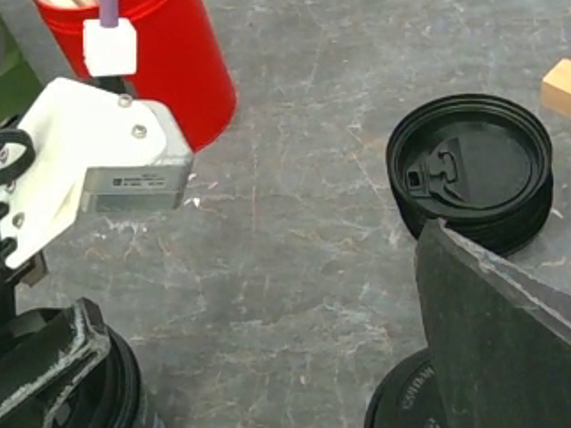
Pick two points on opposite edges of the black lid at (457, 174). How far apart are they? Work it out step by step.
Physical size ≈ 8.9 cm
Endpoints: (388, 174), (550, 174)
Apparent size = 550 − 388 = 162 px
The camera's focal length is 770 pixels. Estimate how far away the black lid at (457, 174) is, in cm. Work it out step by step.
Depth = focal length × physical size ÷ apparent size = 770 × 8.9 ÷ 162 = 42.3 cm
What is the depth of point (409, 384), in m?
0.33
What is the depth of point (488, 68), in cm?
55.7
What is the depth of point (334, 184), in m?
0.53
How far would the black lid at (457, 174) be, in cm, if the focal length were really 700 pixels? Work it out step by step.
Depth = focal length × physical size ÷ apparent size = 700 × 8.9 ÷ 162 = 38.5 cm
